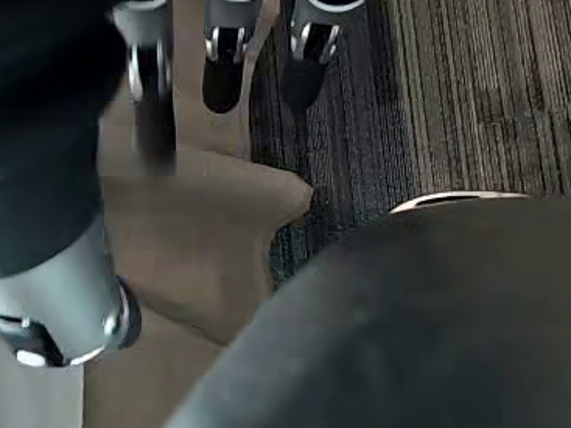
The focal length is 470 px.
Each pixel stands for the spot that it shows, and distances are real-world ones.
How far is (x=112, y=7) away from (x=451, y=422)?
86mm

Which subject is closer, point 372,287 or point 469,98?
point 372,287

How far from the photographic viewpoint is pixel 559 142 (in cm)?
59.1

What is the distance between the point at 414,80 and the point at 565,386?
0.609 m

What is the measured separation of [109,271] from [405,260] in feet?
0.231

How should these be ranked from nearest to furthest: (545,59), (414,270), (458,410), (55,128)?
(55,128) < (458,410) < (414,270) < (545,59)

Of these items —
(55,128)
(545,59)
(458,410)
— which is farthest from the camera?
(545,59)

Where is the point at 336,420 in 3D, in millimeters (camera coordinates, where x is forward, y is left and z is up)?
(91, -9, -38)

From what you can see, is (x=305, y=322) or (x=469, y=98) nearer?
(x=305, y=322)

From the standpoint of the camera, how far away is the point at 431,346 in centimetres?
10.2

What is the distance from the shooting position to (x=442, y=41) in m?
0.648

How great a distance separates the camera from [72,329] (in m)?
0.100

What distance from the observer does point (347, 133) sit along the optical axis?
684 millimetres

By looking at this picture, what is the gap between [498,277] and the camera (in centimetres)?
11.5

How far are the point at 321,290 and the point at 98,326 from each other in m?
0.054

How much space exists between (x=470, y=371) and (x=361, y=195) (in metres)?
0.578

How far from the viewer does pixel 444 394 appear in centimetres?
9.4

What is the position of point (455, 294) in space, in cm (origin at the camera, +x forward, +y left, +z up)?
(11.1, -3.6, -1.8)

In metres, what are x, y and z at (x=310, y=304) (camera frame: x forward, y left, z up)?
(0.113, -0.005, -0.021)

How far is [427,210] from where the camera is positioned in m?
0.137

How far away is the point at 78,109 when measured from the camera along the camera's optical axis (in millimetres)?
57

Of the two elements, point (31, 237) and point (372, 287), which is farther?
point (372, 287)
